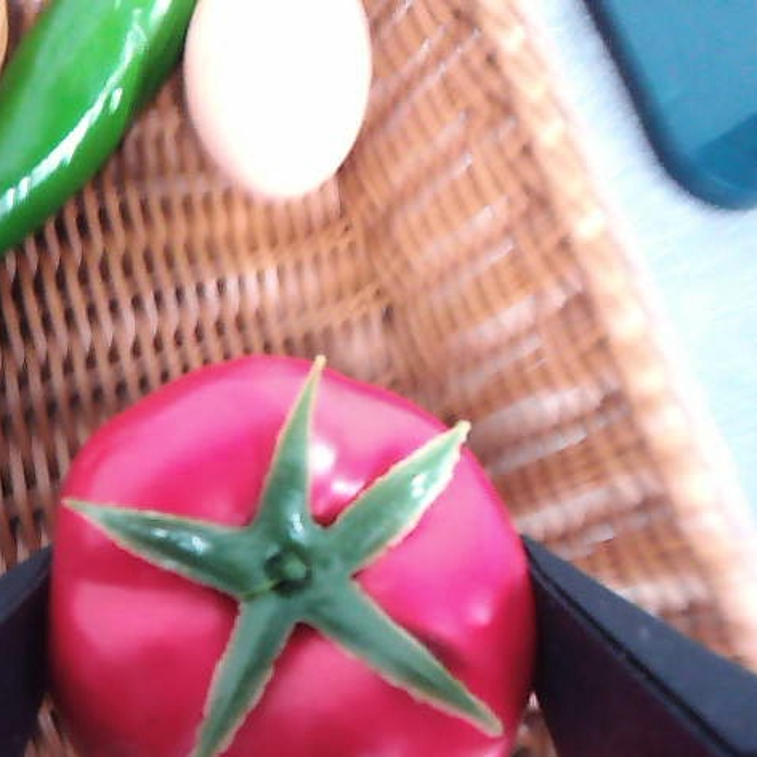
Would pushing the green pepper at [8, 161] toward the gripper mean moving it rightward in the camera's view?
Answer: yes
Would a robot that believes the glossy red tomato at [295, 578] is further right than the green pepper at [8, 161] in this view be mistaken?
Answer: no
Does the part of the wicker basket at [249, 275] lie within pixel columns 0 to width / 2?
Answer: yes
